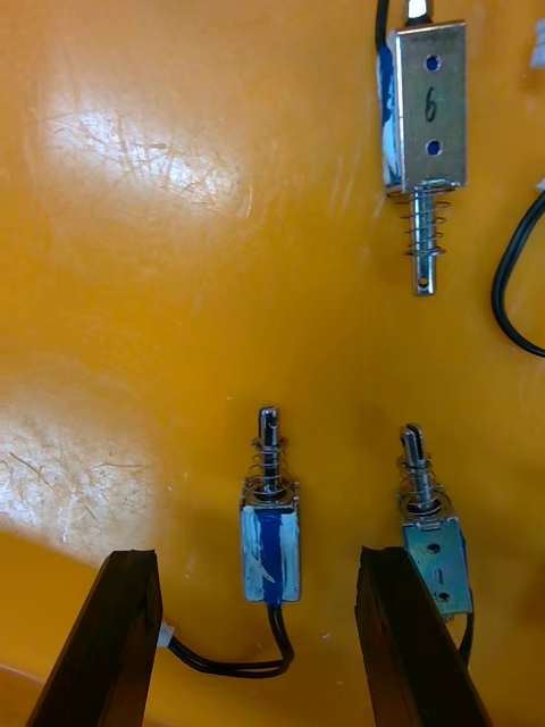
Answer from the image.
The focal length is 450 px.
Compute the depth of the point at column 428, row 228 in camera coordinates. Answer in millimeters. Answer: Roughly 98 mm.
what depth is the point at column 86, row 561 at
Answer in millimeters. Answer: Roughly 133 mm.
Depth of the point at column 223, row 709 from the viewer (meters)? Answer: Roughly 0.145 m.
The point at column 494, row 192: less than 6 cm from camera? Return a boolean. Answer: False
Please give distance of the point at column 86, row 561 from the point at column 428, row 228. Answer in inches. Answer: Roughly 5.2 in.
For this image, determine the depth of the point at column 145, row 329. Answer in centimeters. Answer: Roughly 11.4 cm.
